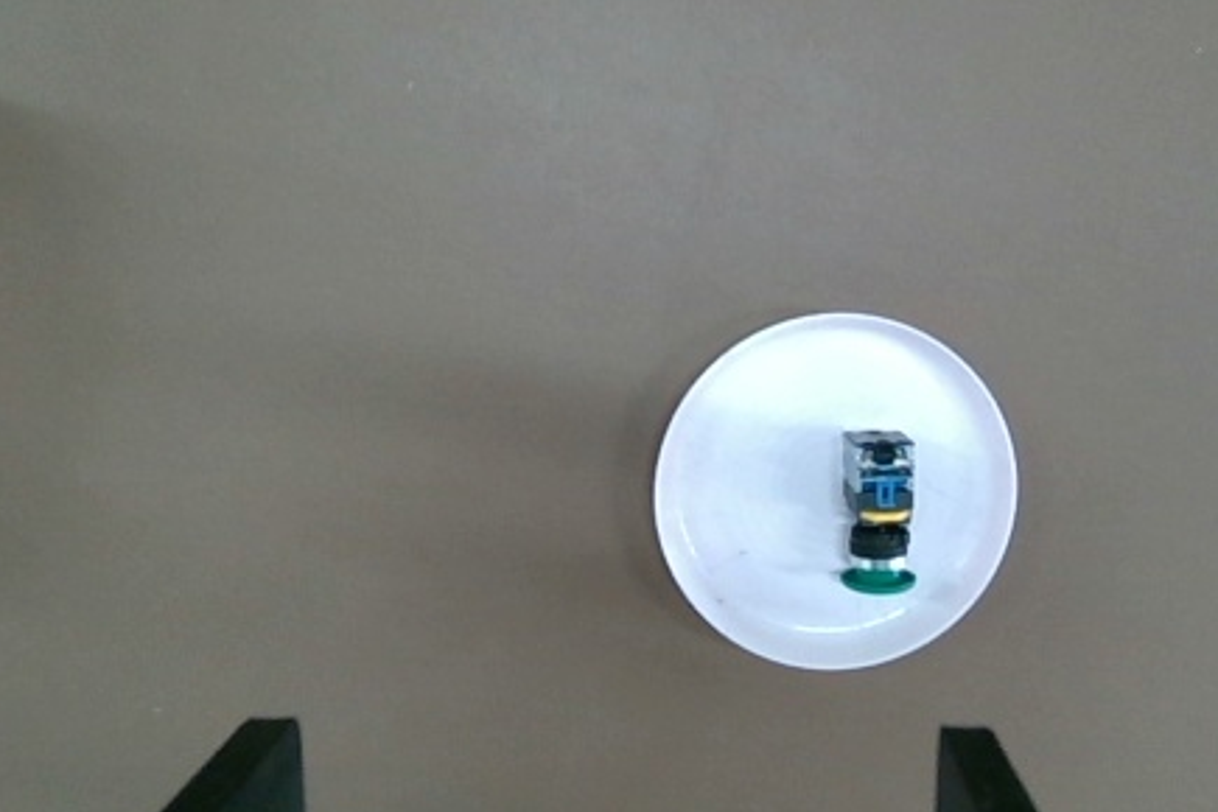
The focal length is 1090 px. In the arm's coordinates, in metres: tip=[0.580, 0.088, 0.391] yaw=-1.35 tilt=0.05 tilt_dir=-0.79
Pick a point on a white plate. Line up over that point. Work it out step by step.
White plate: at (754, 522)
Going straight down, the gripper lands at: (641, 405)
Offset right in the image ≈ 0.057 m
Offset up in the image ≈ -0.061 m
Image right, in the arm's axes = (cos(yaw), sin(yaw)) = (cos(-1.35), sin(-1.35)) = (0.219, -0.976)
Image up, in the arm's axes = (-sin(yaw), cos(yaw)) = (0.976, 0.219)
Move = offset right × image right + offset up × image up = 0.057 × (0.219, -0.976) + (-0.061) × (0.976, 0.219) = (-0.047, -0.069) m
Target = tip + move = (0.580, 0.088) + (-0.047, -0.069) = (0.533, 0.019) m
Distance to move = √((-0.047)² + (-0.069)²) = 0.083 m
Lined up before moving (within 0.02 m)? 0.083 ≥ 0.02, so no
